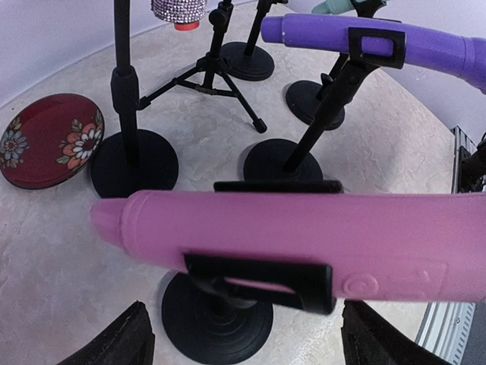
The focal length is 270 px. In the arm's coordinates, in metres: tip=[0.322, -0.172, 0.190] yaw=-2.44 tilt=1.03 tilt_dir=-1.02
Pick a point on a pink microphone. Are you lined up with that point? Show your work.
Pink microphone: at (288, 236)
Spot straight below the gripper: (247, 315)
Offset right in the image ≈ 0.002 m
Offset up in the image ≈ 0.018 m
Image right, in the arm's axes = (cos(yaw), sin(yaw)) = (cos(-2.44), sin(-2.44)) = (-0.764, -0.645)
Image up, in the arm's axes = (-sin(yaw), cos(yaw)) = (0.645, -0.764)
Move = offset right · image right + offset up · image up = 0.002 · (-0.764, -0.645) + 0.018 · (0.645, -0.764) = (0.010, -0.015) m
New position = tip + move = (0.322, -0.172) + (0.010, -0.015) = (0.332, -0.187) m
Distance to move = √(0.010² + (-0.015)²) = 0.018 m
Lined up (within 0.02 m)? 0.018 < 0.02, so yes
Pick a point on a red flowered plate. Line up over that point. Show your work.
Red flowered plate: at (45, 141)
Spot straight below the gripper: (247, 315)
Offset right in the image ≈ -0.231 m
Offset up in the image ≈ 0.198 m
Image right, in the arm's axes = (cos(yaw), sin(yaw)) = (cos(-2.44), sin(-2.44)) = (-0.764, -0.645)
Image up, in the arm's axes = (-sin(yaw), cos(yaw)) = (0.645, -0.764)
Move = offset right · image right + offset up · image up = -0.231 · (-0.764, -0.645) + 0.198 · (0.645, -0.764) = (0.304, -0.002) m
New position = tip + move = (0.322, -0.172) + (0.304, -0.002) = (0.626, -0.174) m
Distance to move = √(0.304² + (-0.002)²) = 0.304 m
Lined up before moving (within 0.02 m)? 0.304 ≥ 0.02, so no
